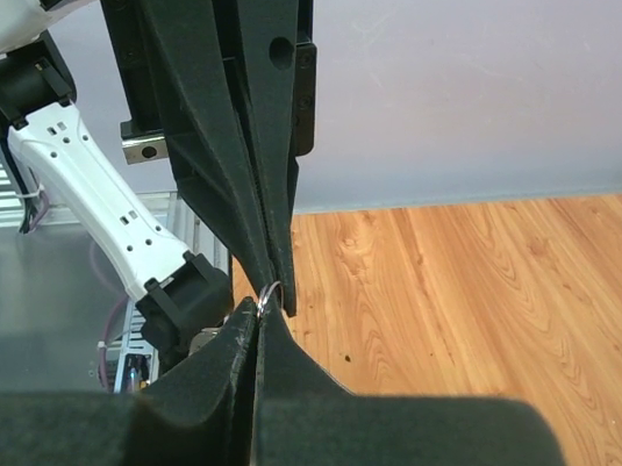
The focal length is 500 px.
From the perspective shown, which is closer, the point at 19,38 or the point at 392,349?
the point at 19,38

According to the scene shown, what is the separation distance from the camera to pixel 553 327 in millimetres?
626

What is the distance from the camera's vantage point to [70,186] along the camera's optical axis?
0.44 meters

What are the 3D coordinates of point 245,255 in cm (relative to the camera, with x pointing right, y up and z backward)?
(-2.1, -0.7, -16.2)

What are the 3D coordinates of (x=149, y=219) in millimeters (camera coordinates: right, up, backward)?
(-155, 13, -468)

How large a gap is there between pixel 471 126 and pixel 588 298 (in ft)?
0.97

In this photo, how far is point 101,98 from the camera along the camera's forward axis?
0.67 m

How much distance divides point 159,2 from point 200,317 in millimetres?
364

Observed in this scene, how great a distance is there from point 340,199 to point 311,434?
81.3cm

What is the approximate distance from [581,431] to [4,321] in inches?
26.52

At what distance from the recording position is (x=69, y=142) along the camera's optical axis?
447mm

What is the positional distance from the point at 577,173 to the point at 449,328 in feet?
1.41

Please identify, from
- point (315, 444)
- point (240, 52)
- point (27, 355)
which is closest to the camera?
point (315, 444)

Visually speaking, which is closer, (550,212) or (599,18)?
(599,18)

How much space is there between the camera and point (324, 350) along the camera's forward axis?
1.935 ft

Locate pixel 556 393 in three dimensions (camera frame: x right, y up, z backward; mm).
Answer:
(269, -177, -560)

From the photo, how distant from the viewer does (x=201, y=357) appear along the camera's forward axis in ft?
0.32

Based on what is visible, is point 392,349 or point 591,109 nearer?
point 392,349

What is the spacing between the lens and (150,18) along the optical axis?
13.9cm

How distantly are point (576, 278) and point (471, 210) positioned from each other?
0.17 m

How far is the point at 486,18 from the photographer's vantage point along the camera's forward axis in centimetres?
66.9

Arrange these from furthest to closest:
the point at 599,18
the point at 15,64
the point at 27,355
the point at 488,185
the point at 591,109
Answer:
the point at 488,185 → the point at 591,109 → the point at 599,18 → the point at 27,355 → the point at 15,64

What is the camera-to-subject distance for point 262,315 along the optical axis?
0.418ft
